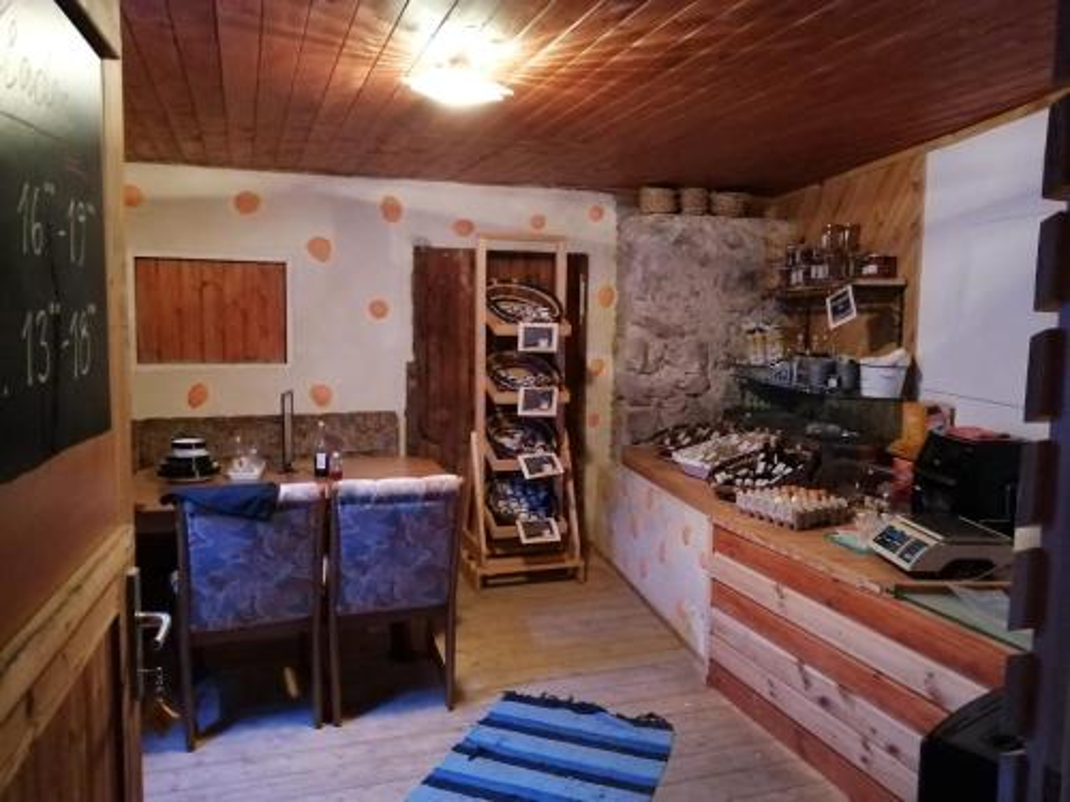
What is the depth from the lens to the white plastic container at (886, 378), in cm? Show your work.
Edge pixels: (859, 380), (905, 380)
Real span across the line of sight: about 20.1 cm
Span in pixels = 905 - 859 = 46 px
Focal length: about 780 px
Distance = focal length * real span / span in pixels = 780 * 20.1 / 46 = 340.8 cm
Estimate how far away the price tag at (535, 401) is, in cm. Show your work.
Edge pixels: (517, 402), (558, 402)
Real span across the line of sight: about 22.0 cm
Span in pixels = 558 - 517 = 41 px
Distance = focal length * real span / span in pixels = 780 * 22.0 / 41 = 418.5 cm
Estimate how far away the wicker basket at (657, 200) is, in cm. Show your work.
Edge pixels: (637, 200), (677, 200)
Real span across the line of sight: about 22.6 cm
Span in pixels = 677 - 637 = 40 px
Distance = focal length * real span / span in pixels = 780 * 22.6 / 40 = 440.7 cm
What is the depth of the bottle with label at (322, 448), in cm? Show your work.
Edge pixels: (321, 420), (321, 477)
Real span across the line of sight: about 26.5 cm
Span in pixels = 477 - 420 = 57 px
Distance = focal length * real span / span in pixels = 780 * 26.5 / 57 = 362.6 cm
